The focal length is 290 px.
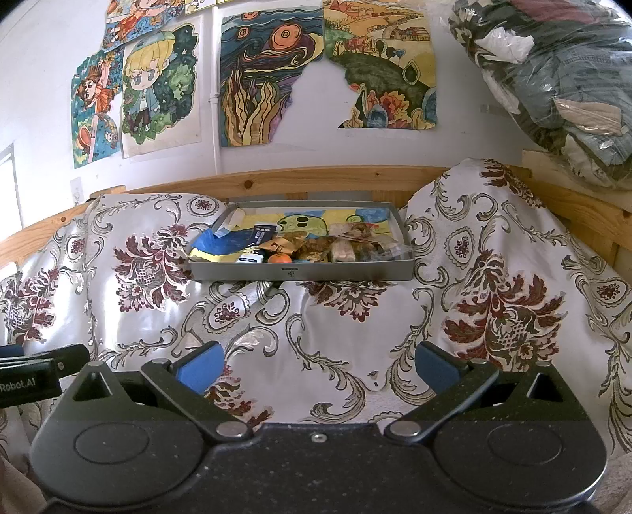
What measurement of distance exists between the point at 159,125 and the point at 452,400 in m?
0.851

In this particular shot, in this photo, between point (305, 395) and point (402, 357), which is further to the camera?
point (402, 357)

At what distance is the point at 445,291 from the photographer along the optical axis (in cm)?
39.3

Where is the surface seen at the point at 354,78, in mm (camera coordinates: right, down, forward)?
(83, -455, 584)

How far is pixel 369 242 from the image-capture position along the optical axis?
1.466ft

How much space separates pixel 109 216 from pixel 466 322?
0.635 m

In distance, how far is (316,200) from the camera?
2.110 ft

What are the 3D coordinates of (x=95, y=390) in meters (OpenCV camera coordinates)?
(-0.067, 0.035, 0.064)

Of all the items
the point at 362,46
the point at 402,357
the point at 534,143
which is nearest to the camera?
the point at 402,357

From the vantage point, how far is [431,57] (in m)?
0.540

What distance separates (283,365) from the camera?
355 mm

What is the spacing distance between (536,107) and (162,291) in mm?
701

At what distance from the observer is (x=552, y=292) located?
278 millimetres

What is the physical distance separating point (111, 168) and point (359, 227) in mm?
757

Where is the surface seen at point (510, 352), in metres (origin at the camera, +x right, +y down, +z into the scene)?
(0.206, 0.085, 0.262)

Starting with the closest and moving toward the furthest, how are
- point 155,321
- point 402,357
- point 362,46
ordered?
point 402,357 < point 155,321 < point 362,46

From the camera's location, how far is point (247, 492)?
39 millimetres

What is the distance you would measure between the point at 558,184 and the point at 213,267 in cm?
69.2

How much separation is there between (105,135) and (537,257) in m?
1.067

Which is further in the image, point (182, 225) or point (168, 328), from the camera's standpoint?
point (182, 225)

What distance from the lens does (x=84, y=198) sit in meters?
0.727

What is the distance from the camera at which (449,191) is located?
0.496m

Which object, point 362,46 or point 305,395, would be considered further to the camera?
point 362,46
